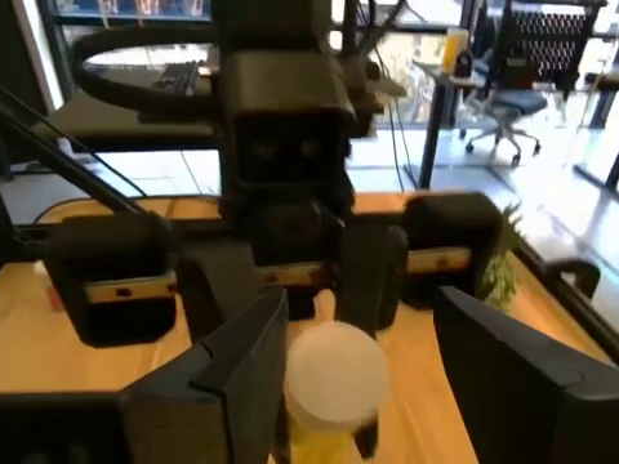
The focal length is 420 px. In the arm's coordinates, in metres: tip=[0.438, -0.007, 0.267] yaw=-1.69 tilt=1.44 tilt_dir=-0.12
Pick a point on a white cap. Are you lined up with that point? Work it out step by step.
White cap: pixel (335, 365)
Going straight down, the gripper lands at: (363, 350)
Error right in the picture ≈ -0.008 m
Error up in the picture ≈ -0.004 m
Picture right, in the arm's axes = (cos(yaw), sin(yaw)) = (cos(-1.69), sin(-1.69)) = (-0.119, -0.993)
Picture up, in the arm's axes = (-sin(yaw), cos(yaw)) = (0.993, -0.119)
Move = error right × picture right + error up × picture up = -0.008 × (-0.119, -0.993) + (-0.004) × (0.993, -0.119) = (-0.003, 0.008) m
Target = tip + move = (0.438, -0.007) + (-0.003, 0.008) = (0.435, 0.001) m
Distance to move = √((-0.003)² + 0.008²) = 0.009 m
Lined up (within 0.02 m)? 0.009 < 0.02, so yes
